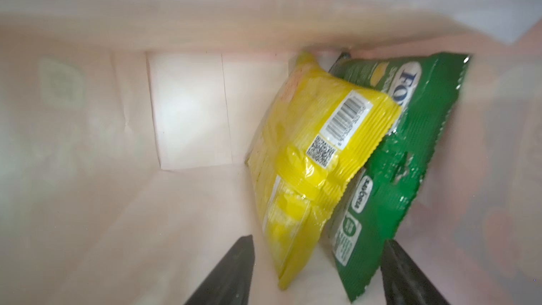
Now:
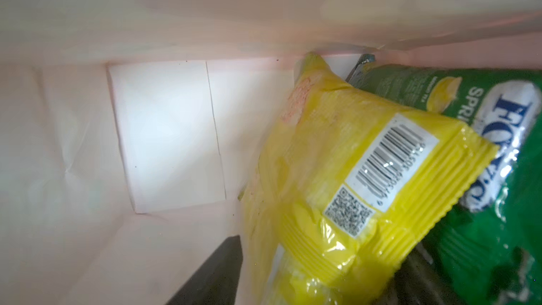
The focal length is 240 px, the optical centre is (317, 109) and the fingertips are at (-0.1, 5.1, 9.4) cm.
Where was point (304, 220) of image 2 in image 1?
[293, 158]
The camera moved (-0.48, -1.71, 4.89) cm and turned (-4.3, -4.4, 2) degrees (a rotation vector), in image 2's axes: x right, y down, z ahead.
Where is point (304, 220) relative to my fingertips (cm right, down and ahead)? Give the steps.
In image 1: (293, 158)
Lens distortion: small
Without the rotation = (293, 158) rotated by (4.3, 4.4, -2) degrees = (313, 140)
Disparity in y = 140 - 220 = -80 px
Pixels from centre = 140 - 109 = 31 px
Depth = (focal length * move down - pixels from centre * move ahead) / disparity = (240 * (-1.71) - 31 * 4.89) / (-80) = (-410.4 - 151.59) / (-80) = -561.99 / (-80) = 7.0 cm
Right of the camera ~ -0.4 cm
Down from the camera ~ 3.0 cm
Offset = (right, down, depth) - fingertips = (-0.4, 3.0, 7.0) - (-0.1, 5.1, 9.4) = (-0.3, -2.1, -2.4) cm
Between the fingers? no
